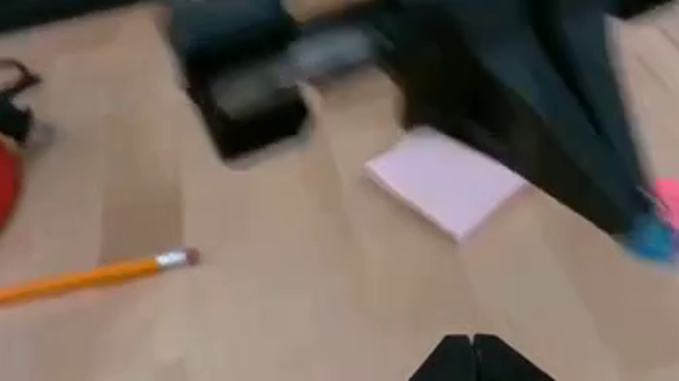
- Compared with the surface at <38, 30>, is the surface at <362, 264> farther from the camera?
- no
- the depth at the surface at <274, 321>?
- 313 mm
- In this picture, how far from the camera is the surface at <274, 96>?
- 190 mm
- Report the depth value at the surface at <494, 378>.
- 84 mm
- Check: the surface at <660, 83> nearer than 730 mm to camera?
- yes
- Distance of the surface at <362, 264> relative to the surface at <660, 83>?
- 226 mm
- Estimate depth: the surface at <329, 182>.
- 376 mm
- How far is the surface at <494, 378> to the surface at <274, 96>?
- 125 mm
